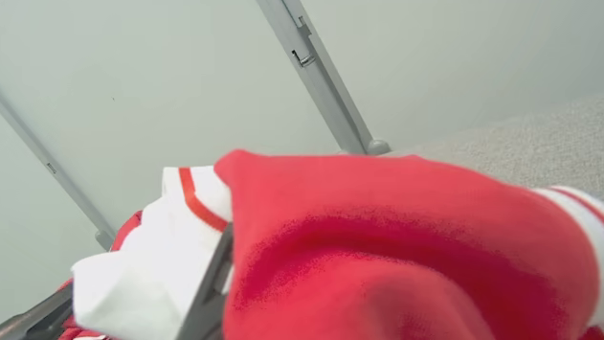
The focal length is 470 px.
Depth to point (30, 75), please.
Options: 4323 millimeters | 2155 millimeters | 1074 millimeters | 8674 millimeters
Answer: 1074 millimeters
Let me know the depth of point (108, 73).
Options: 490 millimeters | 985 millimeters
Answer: 985 millimeters
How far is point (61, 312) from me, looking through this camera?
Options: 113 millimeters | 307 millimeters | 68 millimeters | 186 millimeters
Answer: 186 millimeters
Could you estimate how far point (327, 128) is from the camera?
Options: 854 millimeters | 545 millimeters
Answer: 854 millimeters
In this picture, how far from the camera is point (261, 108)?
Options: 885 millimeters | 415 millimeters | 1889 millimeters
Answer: 885 millimeters
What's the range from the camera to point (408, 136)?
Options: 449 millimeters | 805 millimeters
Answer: 805 millimeters
